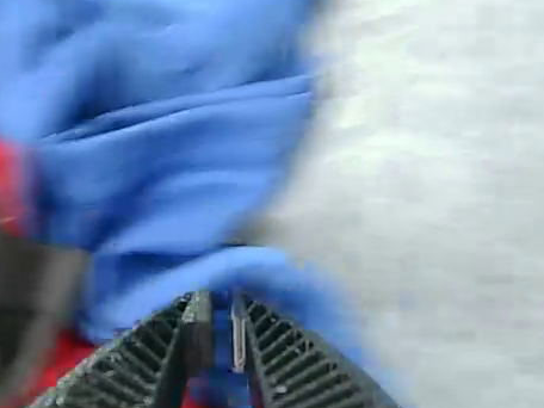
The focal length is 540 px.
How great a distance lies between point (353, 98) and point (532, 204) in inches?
2.18

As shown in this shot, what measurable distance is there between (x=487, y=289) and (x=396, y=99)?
2.25 inches

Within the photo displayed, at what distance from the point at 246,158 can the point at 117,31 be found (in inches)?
2.14

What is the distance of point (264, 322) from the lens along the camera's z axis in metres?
0.112

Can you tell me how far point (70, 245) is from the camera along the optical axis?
13.3 centimetres

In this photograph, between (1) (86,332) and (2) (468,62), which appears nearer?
(1) (86,332)

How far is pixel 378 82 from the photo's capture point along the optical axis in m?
0.153

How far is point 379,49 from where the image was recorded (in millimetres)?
153

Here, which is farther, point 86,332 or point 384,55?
point 384,55

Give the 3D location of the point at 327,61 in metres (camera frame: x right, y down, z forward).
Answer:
(0.015, -0.040, 0.154)

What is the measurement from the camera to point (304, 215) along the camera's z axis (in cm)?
15.5

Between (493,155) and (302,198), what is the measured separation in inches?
2.05

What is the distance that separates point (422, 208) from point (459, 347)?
0.039 meters

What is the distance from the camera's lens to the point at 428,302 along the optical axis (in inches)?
6.01

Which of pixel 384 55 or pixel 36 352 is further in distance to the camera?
pixel 384 55

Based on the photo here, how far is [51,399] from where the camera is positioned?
86 millimetres

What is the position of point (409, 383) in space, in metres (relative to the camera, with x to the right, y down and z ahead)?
(0.038, 0.050, 0.153)

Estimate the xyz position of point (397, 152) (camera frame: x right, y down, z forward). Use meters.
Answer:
(0.035, -0.014, 0.153)

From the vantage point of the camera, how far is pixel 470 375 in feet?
0.499

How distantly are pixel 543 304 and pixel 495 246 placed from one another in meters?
0.020

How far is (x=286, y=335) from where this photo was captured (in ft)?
0.346
